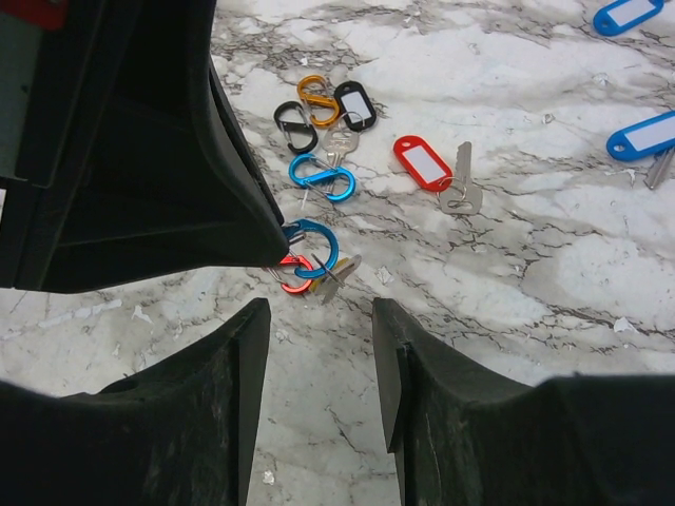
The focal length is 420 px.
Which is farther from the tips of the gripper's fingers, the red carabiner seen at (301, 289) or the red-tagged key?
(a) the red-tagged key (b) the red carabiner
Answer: a
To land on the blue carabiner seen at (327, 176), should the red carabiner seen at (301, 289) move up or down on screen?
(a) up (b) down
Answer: a
